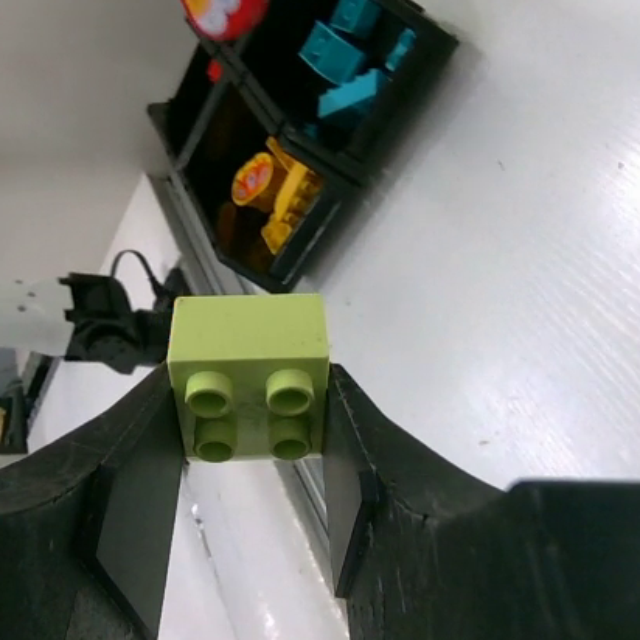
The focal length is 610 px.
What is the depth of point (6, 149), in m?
0.765
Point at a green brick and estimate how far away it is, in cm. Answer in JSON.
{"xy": [249, 356], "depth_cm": 11.9}
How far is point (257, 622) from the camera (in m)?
0.525
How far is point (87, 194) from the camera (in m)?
0.852
